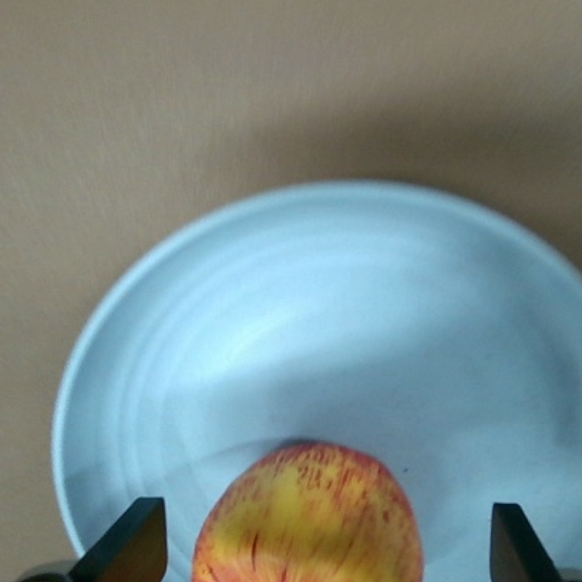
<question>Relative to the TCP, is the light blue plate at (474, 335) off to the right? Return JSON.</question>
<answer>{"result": true}</answer>
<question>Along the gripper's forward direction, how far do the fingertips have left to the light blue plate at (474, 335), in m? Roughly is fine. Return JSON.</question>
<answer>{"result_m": 0.04}</answer>
